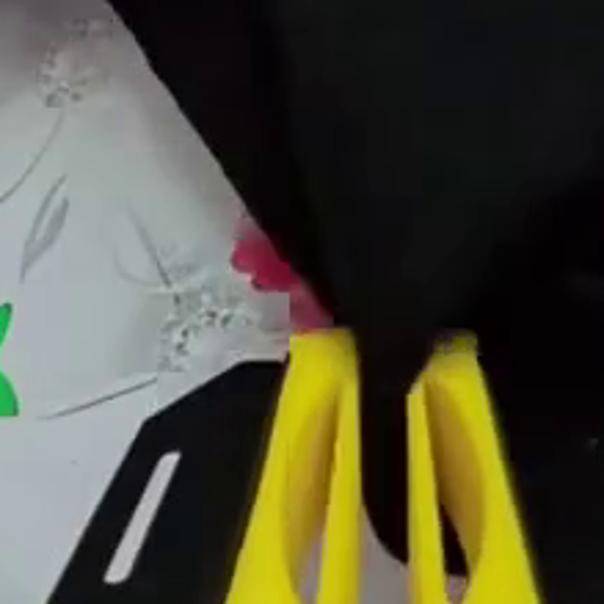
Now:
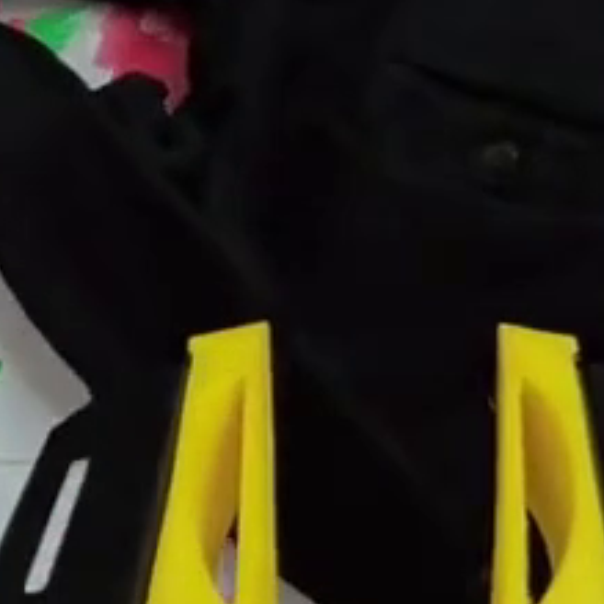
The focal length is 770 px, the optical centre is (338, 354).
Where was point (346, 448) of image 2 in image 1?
[485, 236]
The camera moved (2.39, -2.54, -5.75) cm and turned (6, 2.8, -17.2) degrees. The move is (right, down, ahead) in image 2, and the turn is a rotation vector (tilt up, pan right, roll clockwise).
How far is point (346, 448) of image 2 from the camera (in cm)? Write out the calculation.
Same point in image 1: (485, 236)
Lens distortion: small
Without the rotation = (485, 236) rotated by (-6, -2.8, 17.2) degrees = (462, 359)
Parallax in x = 462 - 346 = 116 px
Pixels from centre = 462 - 338 = 124 px
Depth = (focal length * move right - pixels from centre * move ahead) / parallax = (770 * 2.39 - 124 * (-5.75)) / 116 = (1840.3 - (-713)) / 116 = 2553.3 / 116 = 22.0 cm
